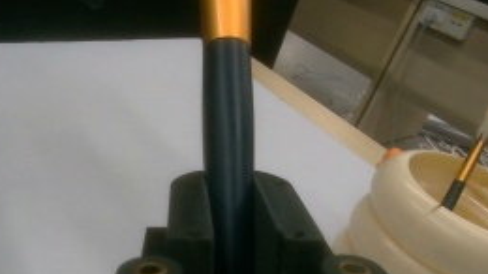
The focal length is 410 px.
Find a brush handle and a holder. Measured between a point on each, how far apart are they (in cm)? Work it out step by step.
Brush handle: pixel (229, 158), depth ~ 8.7 cm
Holder: pixel (458, 235), depth ~ 20.8 cm
Offset in the image plane ~ 13.4 cm
Depth offset = 20.8 - 8.7 = 12.1 cm
Straight-line distance = sqrt(offset in the image plane**2 + depth offset**2) = sqrt(13.4**2 + 12.1**2) = 18.1 cm
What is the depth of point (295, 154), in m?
0.42
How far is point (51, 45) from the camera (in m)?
0.51
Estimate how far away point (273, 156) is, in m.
0.41
